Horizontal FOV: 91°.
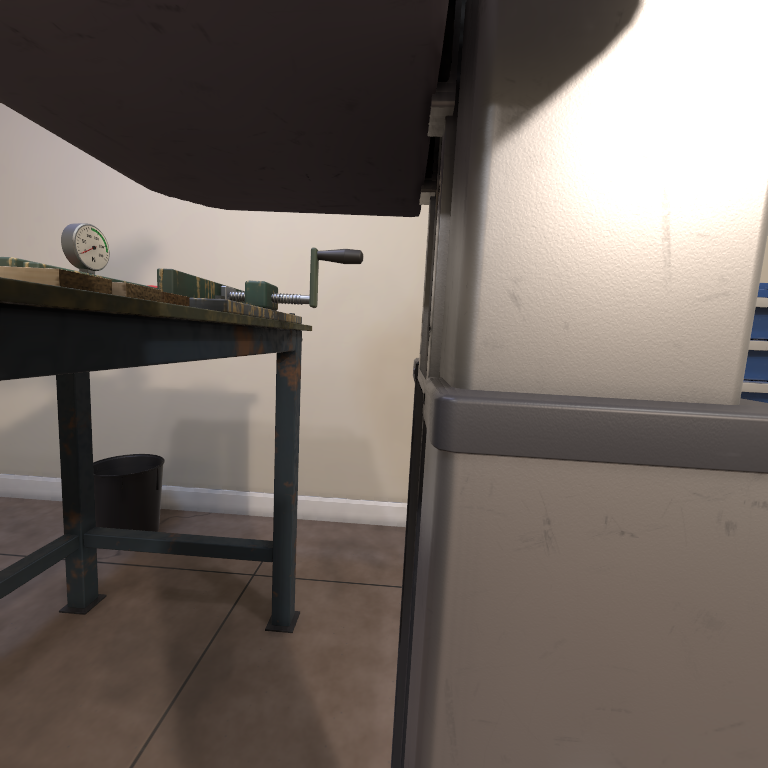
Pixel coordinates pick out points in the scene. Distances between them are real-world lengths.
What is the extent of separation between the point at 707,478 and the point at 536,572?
2.05 inches

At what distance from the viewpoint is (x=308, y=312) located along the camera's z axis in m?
1.50

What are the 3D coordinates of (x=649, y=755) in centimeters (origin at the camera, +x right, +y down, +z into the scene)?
(7.8, 11.0, 11.1)

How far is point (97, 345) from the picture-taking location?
0.32 metres

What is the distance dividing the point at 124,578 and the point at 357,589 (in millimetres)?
718

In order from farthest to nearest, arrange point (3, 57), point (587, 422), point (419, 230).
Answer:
point (419, 230), point (3, 57), point (587, 422)

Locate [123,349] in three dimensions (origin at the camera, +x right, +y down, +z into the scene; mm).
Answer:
(-238, -32, 345)

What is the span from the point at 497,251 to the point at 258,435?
1586 millimetres

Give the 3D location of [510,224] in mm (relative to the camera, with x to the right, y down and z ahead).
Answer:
(37, -46, 109)

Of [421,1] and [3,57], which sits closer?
[421,1]

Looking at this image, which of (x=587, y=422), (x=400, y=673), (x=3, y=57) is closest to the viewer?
(x=587, y=422)

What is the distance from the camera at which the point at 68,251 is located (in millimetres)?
667

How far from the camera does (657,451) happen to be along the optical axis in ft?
0.33

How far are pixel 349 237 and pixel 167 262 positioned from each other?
739 millimetres

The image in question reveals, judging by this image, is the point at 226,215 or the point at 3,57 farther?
the point at 226,215

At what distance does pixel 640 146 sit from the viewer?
0.10 metres

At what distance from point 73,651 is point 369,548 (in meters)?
0.85

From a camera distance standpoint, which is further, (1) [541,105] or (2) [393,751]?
(2) [393,751]

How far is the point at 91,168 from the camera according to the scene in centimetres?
148.1

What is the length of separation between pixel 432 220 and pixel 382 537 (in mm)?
1433

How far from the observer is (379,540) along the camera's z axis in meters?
1.46

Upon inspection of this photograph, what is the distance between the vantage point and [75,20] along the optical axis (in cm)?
11.6

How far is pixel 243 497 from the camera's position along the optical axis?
1.59 m
